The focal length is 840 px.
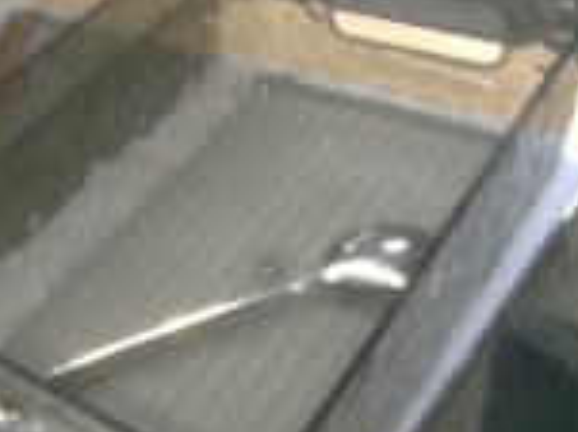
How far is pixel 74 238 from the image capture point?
1.132ft

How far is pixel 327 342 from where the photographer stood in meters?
0.32

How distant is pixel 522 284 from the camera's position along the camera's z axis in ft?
0.77

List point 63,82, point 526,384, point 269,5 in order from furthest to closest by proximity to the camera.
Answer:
point 269,5 → point 63,82 → point 526,384

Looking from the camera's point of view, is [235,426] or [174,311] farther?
[174,311]

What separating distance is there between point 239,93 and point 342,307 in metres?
0.15

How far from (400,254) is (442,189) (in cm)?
4.8

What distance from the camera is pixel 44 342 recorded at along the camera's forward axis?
32.0 cm

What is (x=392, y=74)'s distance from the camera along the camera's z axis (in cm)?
42.5

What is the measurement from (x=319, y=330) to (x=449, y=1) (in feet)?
0.52

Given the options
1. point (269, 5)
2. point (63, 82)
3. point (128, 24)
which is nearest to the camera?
point (63, 82)

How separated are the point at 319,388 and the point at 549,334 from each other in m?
0.21

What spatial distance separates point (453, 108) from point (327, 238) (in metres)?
0.10

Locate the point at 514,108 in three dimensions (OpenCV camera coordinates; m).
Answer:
(0.098, -0.047, 0.405)

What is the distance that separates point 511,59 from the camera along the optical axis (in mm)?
391

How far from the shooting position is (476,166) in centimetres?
39.4

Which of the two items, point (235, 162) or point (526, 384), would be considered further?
point (235, 162)

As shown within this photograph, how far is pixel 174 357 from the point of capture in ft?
1.03

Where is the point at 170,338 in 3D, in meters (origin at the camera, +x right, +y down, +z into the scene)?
(-0.046, 0.048, 0.322)

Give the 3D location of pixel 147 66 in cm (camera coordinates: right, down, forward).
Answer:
(-6.0, -6.3, 35.5)

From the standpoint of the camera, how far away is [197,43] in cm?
38.4

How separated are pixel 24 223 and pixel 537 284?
183mm
